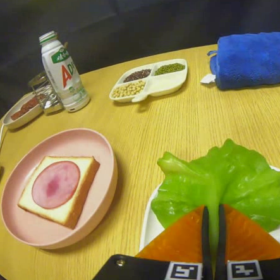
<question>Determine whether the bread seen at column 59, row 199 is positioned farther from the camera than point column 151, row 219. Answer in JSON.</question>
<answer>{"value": true}</answer>
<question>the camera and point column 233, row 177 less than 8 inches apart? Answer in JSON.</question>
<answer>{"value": true}</answer>
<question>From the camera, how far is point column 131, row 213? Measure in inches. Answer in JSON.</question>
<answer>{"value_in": 8}</answer>
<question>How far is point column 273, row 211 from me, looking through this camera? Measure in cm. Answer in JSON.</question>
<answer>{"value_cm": 13}</answer>
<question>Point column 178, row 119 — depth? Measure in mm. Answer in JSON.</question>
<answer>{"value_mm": 306}</answer>
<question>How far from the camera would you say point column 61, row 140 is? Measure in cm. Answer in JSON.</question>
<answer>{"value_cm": 34}</answer>
